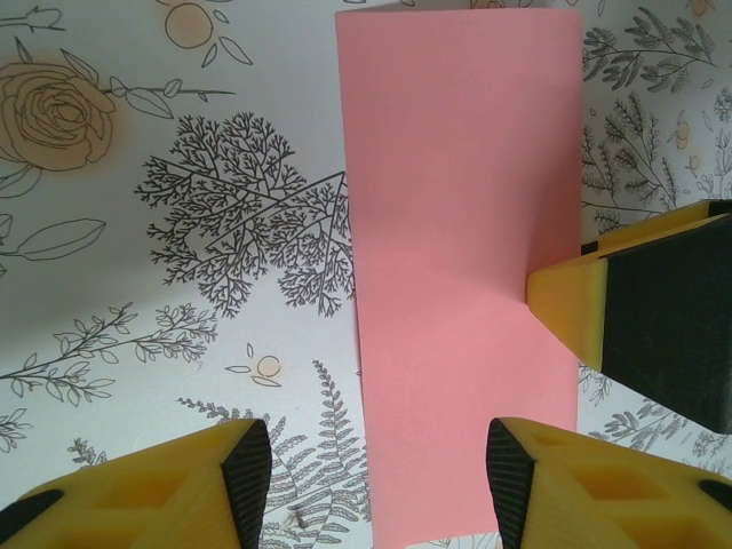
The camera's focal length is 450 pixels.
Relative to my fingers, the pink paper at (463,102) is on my right.
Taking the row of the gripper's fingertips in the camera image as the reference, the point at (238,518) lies below it.
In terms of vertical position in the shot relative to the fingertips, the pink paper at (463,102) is further up.
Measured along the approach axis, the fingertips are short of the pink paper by 9.2 cm.
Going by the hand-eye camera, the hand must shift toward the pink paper up.
